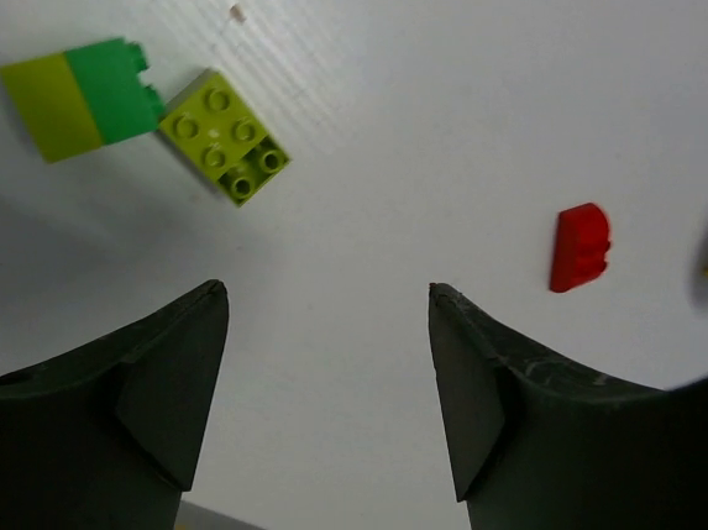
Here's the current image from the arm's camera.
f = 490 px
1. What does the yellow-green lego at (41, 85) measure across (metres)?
0.020
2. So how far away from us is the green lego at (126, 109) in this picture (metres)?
0.165
